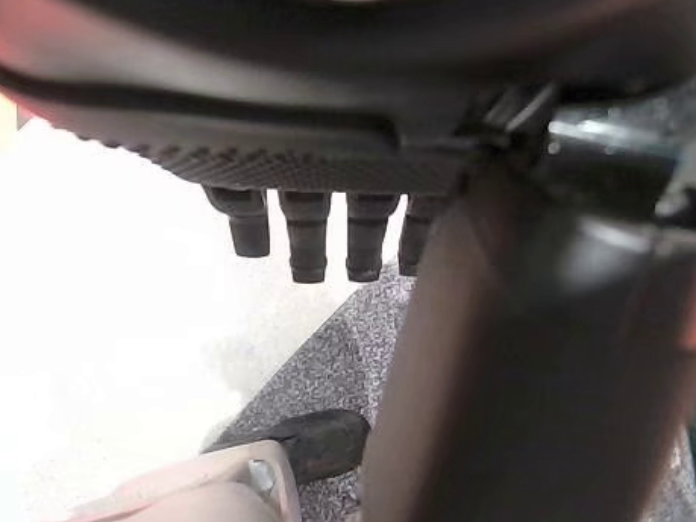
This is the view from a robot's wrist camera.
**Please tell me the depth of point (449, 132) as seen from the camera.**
Around 2.8 in

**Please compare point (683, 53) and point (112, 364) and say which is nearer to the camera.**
Point (683, 53)

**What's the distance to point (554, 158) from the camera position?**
Around 2.4 in

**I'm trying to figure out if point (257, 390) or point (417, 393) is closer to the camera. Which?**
Point (417, 393)

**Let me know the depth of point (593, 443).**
Around 2.9 in

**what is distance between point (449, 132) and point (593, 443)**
Around 2.2 in

